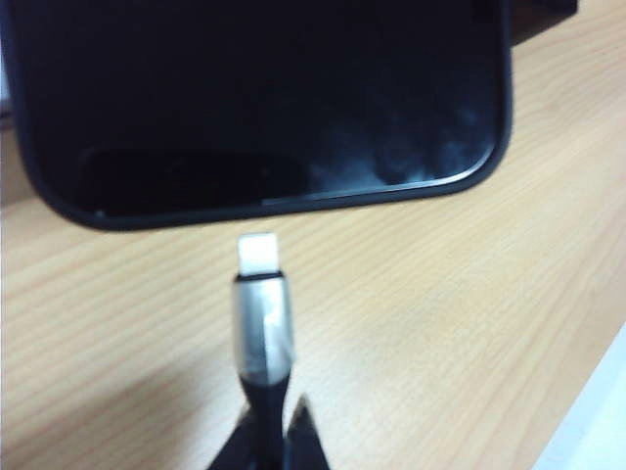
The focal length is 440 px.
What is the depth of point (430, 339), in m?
0.182
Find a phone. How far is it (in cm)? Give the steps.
Pixel: (199, 112)
Opposite edges: (14, 115), (510, 115)
Apparent size = 510 − 14 = 496 px
Real size ≈ 7.4 cm
Distance from the camera = focal length × real size / apparent size = 440 × 7.4 / 496 = 6.6 cm
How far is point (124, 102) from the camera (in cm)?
6.2
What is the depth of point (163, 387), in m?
0.125
